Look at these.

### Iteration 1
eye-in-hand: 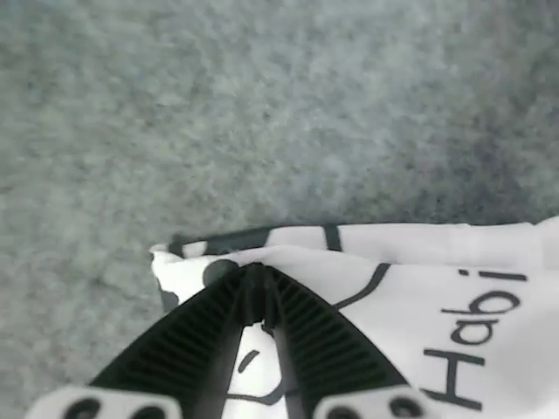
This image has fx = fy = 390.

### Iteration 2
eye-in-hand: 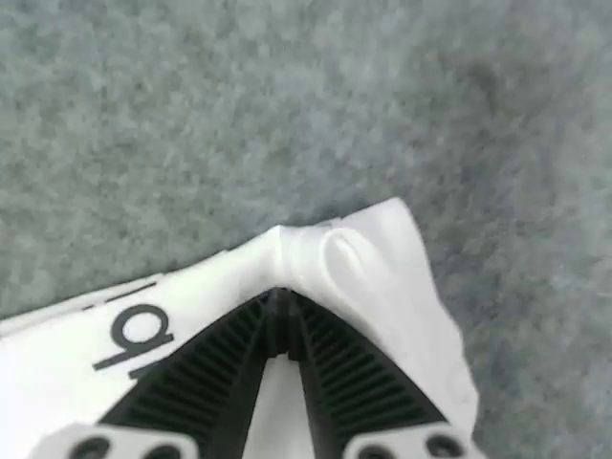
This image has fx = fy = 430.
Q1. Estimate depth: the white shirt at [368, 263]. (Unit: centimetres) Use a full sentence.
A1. The image puts the white shirt at [368, 263] at a depth of 11.6 centimeters.

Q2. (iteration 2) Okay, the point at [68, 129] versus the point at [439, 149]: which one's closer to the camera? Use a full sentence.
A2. Of the point at [68, 129] and the point at [439, 149], the lower depth value goes to the point at [68, 129].

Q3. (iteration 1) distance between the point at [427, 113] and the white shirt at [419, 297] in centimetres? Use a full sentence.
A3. As the crow flies, the point at [427, 113] to the white shirt at [419, 297] is 5.5 centimeters.

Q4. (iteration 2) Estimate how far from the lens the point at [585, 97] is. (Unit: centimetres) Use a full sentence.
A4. Along the camera's viewing axis, the point at [585, 97] is 14.4 centimeters out.

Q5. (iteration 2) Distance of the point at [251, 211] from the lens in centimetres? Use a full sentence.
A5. In camera coordinates, the point at [251, 211] has a depth of 12.2 centimeters.

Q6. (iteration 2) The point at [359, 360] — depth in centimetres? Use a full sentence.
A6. The depth of the point at [359, 360] is 9.8 centimeters.

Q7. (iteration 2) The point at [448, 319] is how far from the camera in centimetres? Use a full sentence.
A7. By my estimate, the point at [448, 319] is 12.7 centimeters from the camera.

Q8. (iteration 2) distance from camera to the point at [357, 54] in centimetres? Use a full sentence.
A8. The point at [357, 54] lies at roughly 12.7 centimeters from the camera.

